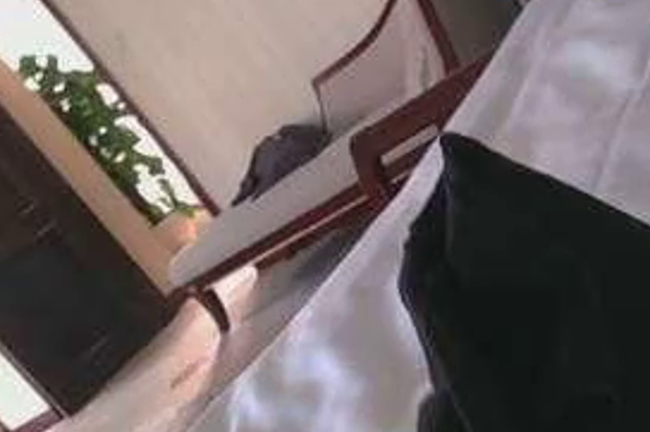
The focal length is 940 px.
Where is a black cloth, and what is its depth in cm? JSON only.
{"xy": [292, 144], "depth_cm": 394.5}
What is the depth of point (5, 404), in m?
4.695
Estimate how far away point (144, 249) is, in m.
5.226
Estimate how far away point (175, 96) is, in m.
4.412
